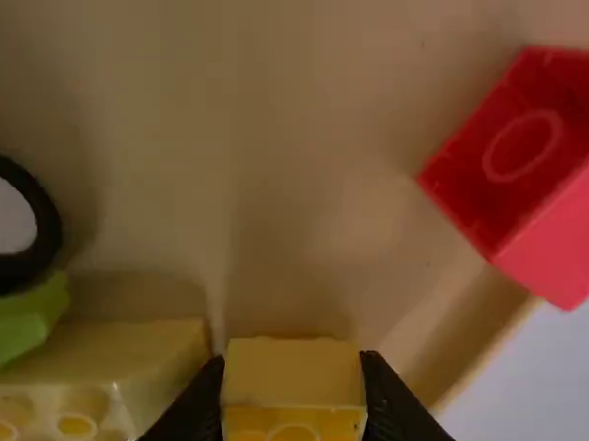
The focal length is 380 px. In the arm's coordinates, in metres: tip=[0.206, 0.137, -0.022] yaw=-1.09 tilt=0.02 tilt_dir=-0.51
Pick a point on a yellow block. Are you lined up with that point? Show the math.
Yellow block: at (293, 381)
Going straight down, the gripper lands at: (294, 375)
Offset right in the picture ≈ 0.000 m
Offset up in the picture ≈ 0.011 m
Picture right, in the arm's axes = (cos(yaw), sin(yaw)) = (cos(-1.09), sin(-1.09)) = (0.462, -0.887)
Picture up, in the arm's axes = (-sin(yaw), cos(yaw)) = (0.887, 0.462)
Move = offset right × picture right + offset up × picture up = 0.000 × (0.462, -0.887) + 0.011 × (0.887, 0.462) = (0.010, 0.005) m
Target = tip + move = (0.206, 0.137) + (0.010, 0.005) = (0.216, 0.142) m
Distance to move = √(0.010² + 0.005²) = 0.011 m
Lined up (within 0.02 m)? 0.011 < 0.02, so yes
